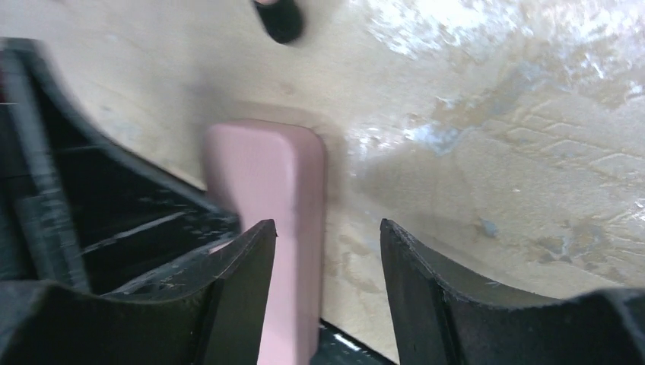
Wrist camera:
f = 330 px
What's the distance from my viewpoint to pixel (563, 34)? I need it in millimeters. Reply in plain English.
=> The distance from the camera to pixel (563, 34) is 116 mm.
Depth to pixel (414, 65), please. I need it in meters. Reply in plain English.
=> Relative to the camera, pixel (414, 65) sits at a depth of 0.145 m.
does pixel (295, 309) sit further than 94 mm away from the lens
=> Yes
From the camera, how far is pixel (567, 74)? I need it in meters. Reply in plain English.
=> Relative to the camera, pixel (567, 74) sits at a depth of 0.119 m.
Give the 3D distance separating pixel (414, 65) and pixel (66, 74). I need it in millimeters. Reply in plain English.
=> Pixel (66, 74) lies at a distance from pixel (414, 65) of about 334 mm.
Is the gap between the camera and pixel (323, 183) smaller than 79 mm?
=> No
